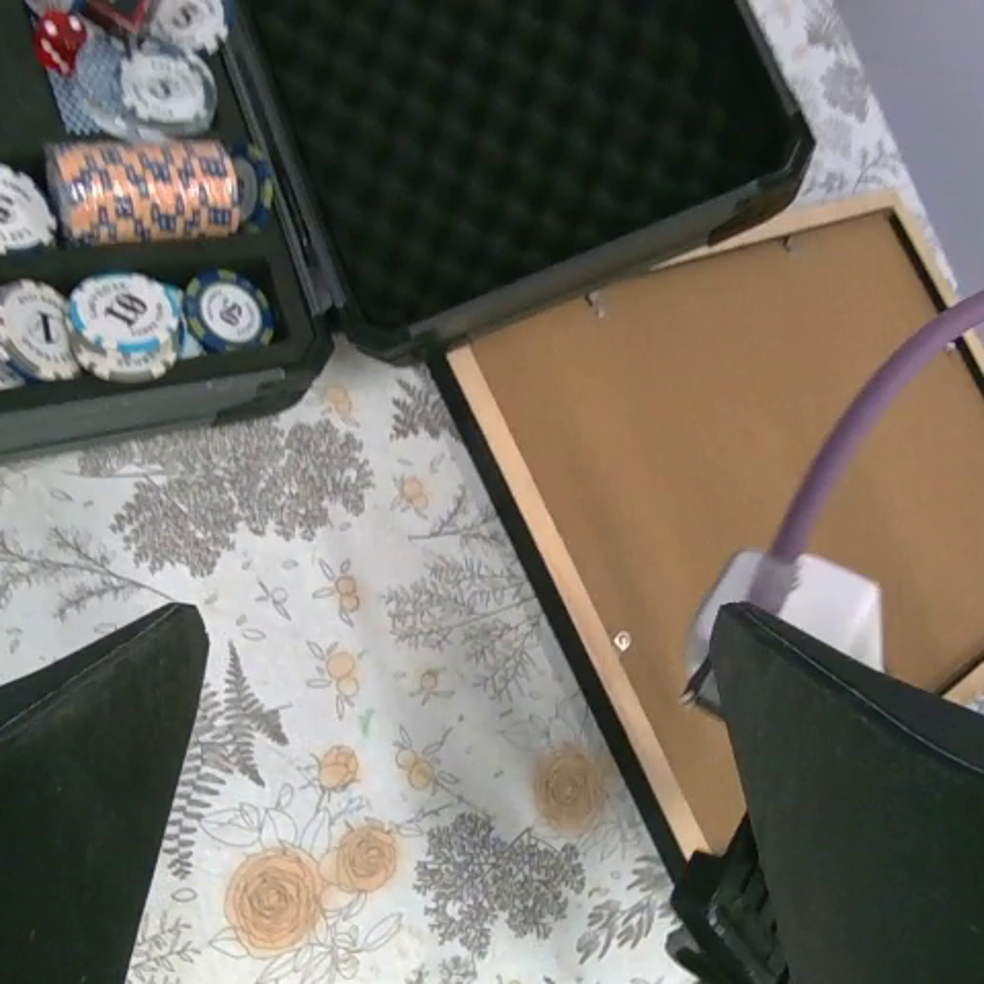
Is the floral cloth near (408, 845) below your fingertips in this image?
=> Yes.
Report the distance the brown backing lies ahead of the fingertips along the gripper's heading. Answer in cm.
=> Around 30.0 cm to go.
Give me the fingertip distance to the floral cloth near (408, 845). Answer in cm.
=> approx 27.0 cm
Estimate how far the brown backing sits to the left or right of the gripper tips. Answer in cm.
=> Best guess: 11.5 cm to the right.
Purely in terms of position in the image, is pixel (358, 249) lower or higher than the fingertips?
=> In the image, pixel (358, 249) appears higher than the fingertips.
